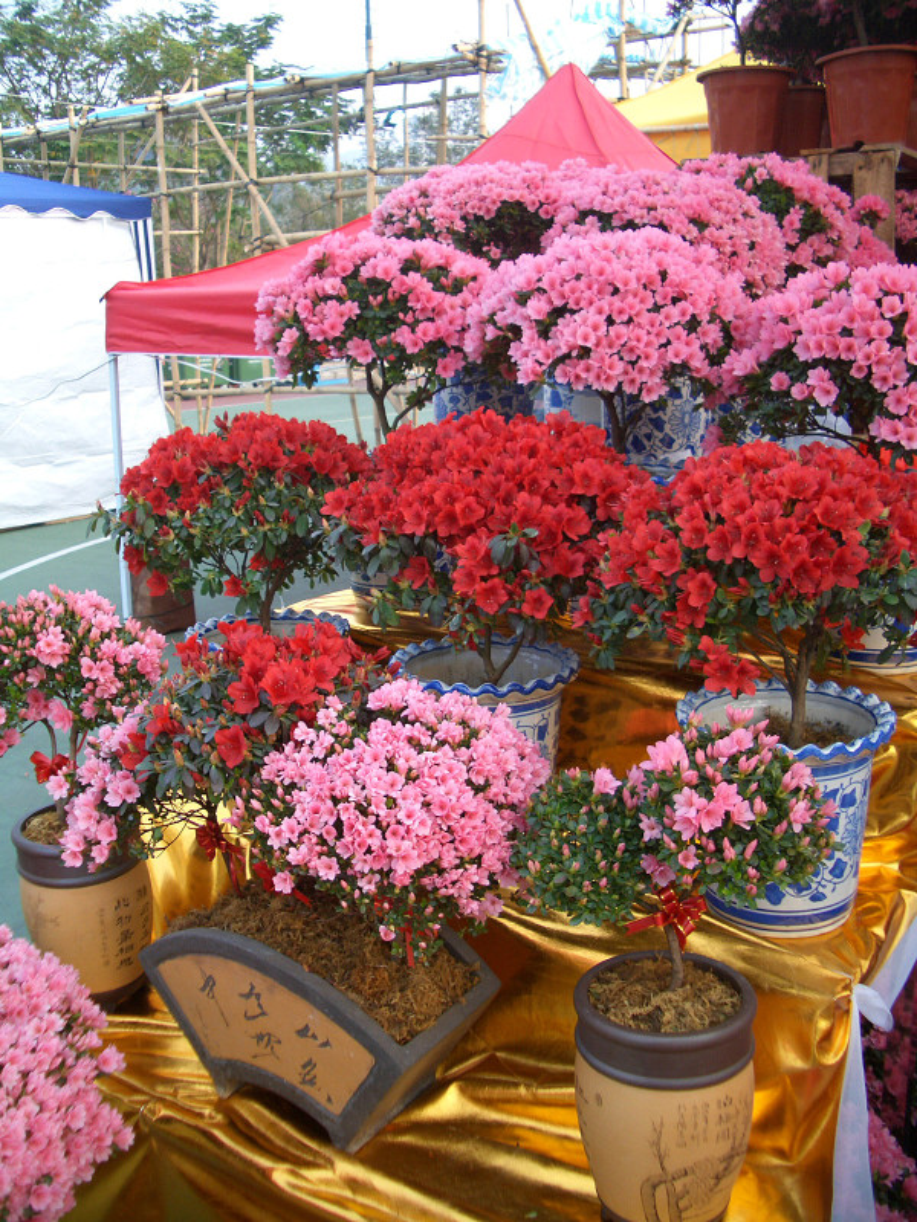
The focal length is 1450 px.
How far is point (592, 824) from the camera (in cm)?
143.8
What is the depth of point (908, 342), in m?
1.793
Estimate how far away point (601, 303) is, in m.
1.917
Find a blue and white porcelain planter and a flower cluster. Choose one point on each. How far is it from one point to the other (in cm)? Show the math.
Blue and white porcelain planter: pixel (835, 782), depth ≈ 162.8 cm
Flower cluster: pixel (485, 520), depth ≈ 179.0 cm
Gap in the image plane ≈ 49.5 cm
Depth gap = 179.0 − 162.8 = 16.2 cm
Distance = √(gap in the image plane² + depth gap²) = √(49.5² + 16.2²) = 52.1 cm
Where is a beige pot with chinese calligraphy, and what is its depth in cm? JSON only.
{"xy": [300, 1028], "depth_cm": 152.8}
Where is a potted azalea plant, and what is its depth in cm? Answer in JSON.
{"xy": [774, 611], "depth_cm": 154.1}
